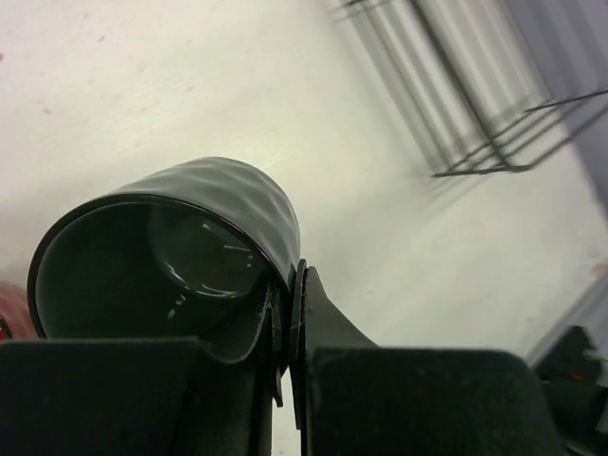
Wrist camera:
The spot at (115, 239) sits 6 inches from the camera.
The spot at (233, 70) sits 13 inches from the camera.
The spot at (93, 108) sits 11 inches from the camera.
The spot at (287, 111) sits 13 inches from the camera.
The spot at (590, 201) sits 19 inches from the camera.
